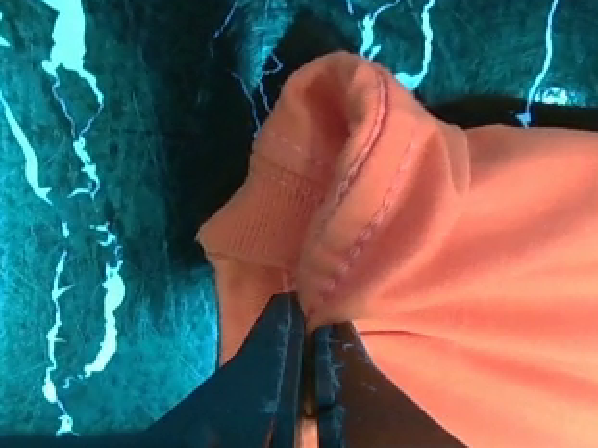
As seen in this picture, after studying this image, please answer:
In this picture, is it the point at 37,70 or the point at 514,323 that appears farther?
the point at 514,323

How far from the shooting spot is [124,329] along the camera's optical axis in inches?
6.31

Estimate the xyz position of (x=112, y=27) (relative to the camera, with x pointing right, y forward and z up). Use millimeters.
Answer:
(-34, 137, 36)

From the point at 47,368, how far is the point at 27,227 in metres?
0.032

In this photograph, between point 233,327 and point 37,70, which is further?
point 233,327

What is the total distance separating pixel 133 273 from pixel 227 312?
0.021m

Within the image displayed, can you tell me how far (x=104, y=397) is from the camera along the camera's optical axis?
165mm

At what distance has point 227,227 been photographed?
0.151m

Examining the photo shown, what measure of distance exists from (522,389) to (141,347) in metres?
0.088

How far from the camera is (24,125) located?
140 millimetres

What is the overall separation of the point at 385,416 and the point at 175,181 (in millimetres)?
77

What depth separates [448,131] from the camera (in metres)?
0.148

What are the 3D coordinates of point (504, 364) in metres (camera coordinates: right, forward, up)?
(0.047, 0.169, -0.032)

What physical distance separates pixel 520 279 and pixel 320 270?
0.148 ft

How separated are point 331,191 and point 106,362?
62 millimetres

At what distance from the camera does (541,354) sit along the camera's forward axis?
0.170 m

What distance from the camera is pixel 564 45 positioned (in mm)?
155

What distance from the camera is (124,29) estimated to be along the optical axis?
5.41 inches

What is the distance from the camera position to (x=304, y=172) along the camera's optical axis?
146mm

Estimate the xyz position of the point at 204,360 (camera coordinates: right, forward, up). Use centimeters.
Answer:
(-2.1, 16.7, -3.0)
